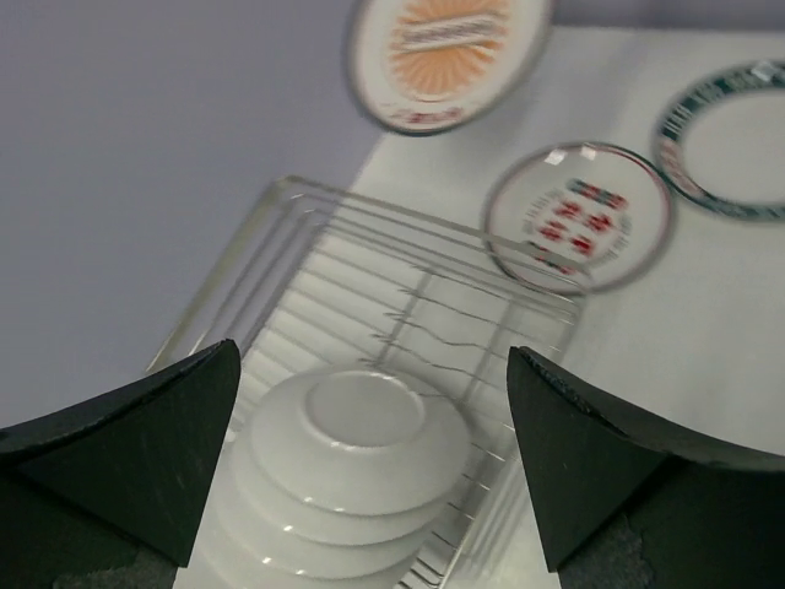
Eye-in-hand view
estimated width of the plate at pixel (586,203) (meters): 0.200
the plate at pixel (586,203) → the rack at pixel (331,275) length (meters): 0.330
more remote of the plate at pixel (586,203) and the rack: rack
